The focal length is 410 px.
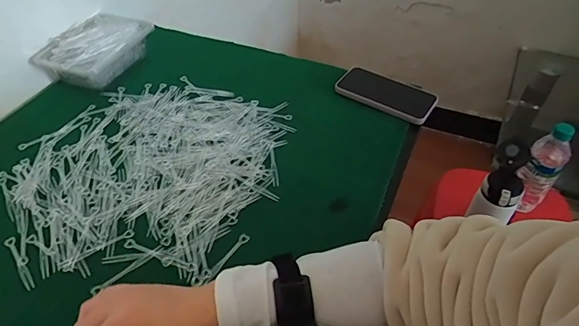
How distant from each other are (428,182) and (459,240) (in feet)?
3.926

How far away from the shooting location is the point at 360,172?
1.844 ft

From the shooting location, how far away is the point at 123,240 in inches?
19.24

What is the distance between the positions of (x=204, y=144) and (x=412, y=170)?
1079 millimetres

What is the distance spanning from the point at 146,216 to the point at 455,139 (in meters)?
1.397

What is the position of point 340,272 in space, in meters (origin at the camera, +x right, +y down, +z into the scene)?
(0.050, 0.108, 0.399)

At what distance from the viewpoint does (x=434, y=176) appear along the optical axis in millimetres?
1499

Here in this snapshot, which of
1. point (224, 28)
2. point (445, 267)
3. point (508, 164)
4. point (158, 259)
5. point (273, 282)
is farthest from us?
point (224, 28)

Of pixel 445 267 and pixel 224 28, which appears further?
pixel 224 28

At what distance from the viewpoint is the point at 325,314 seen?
0.394 meters

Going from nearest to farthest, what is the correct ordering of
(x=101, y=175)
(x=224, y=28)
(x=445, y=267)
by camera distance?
1. (x=445, y=267)
2. (x=101, y=175)
3. (x=224, y=28)

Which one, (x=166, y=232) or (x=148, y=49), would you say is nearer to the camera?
(x=166, y=232)

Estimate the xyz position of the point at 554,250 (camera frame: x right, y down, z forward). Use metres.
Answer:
(0.185, 0.061, 0.284)

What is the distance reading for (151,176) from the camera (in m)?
0.556

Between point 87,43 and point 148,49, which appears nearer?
point 87,43

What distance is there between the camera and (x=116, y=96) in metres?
0.679

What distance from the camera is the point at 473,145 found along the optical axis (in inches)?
62.54

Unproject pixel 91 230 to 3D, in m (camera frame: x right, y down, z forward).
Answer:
(-0.242, 0.082, 0.499)

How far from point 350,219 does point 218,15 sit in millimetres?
879

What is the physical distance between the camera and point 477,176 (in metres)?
0.945

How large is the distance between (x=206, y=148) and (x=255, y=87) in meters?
0.171

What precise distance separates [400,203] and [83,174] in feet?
3.772

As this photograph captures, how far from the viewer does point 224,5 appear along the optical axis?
115.9 centimetres
